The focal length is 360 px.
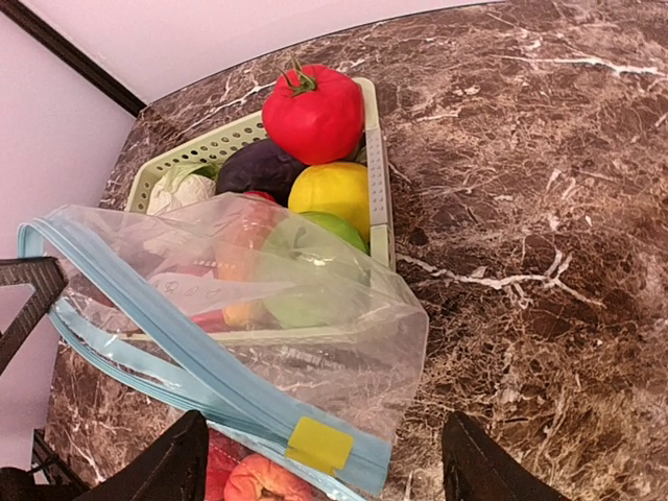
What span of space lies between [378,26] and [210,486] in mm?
550

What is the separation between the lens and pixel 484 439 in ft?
0.241

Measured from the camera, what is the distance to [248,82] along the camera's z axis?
1.646ft

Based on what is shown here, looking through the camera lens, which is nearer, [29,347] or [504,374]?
[504,374]

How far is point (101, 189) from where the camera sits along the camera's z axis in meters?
0.648

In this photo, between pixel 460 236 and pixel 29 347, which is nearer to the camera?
pixel 460 236

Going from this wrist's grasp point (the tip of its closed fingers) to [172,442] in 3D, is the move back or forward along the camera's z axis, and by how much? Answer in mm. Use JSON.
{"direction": "back", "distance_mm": 21}

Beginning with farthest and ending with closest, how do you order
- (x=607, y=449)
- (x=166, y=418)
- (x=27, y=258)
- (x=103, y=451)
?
1. (x=103, y=451)
2. (x=166, y=418)
3. (x=607, y=449)
4. (x=27, y=258)

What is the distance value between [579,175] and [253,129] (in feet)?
0.998

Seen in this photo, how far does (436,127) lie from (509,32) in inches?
6.81

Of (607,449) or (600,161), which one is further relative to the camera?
(600,161)

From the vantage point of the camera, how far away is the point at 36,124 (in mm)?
502

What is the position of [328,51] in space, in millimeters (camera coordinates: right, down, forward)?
(6, -278, 447)

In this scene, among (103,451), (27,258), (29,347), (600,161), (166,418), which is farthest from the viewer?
(29,347)

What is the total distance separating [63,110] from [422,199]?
2.315ft

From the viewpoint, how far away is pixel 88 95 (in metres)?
0.602

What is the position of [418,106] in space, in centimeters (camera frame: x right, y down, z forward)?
(9.7, -15.0, 34.3)

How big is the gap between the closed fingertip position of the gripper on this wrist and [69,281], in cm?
12.9

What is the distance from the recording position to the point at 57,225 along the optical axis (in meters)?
0.112

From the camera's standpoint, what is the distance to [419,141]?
32.7 centimetres

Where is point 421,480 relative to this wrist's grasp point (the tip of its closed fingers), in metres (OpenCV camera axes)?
(0.070, 0.115, 0.124)

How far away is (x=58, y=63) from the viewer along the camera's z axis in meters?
0.527

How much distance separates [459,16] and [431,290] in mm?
359

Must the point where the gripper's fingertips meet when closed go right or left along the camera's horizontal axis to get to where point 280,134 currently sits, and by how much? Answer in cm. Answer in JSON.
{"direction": "left", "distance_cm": 3.2}

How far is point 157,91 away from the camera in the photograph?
0.666 metres

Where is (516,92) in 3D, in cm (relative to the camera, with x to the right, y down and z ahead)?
(19.1, -15.9, 29.8)

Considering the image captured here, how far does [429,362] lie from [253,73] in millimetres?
483
